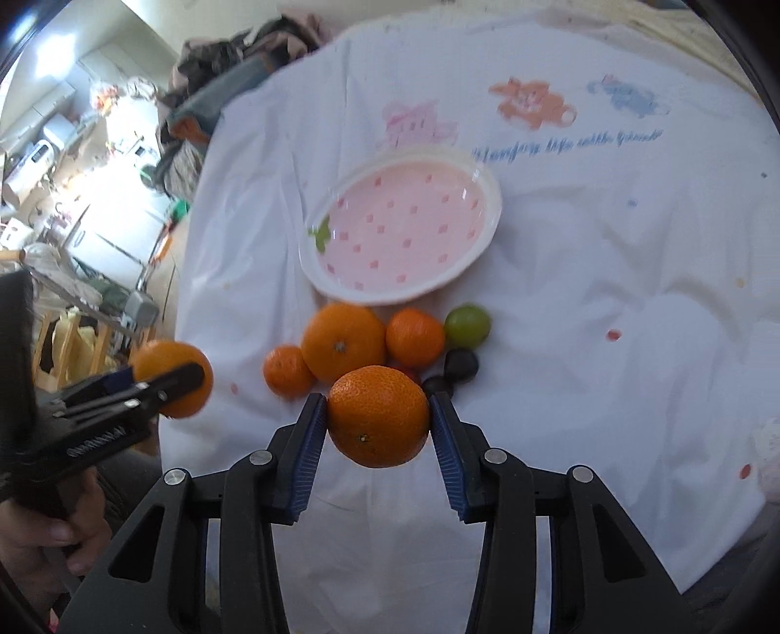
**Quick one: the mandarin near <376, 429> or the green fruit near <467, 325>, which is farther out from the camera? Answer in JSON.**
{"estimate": "green fruit"}

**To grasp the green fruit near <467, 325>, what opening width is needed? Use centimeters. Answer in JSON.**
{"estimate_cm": 3.3}

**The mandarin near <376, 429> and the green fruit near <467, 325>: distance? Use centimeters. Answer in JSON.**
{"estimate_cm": 11.6}

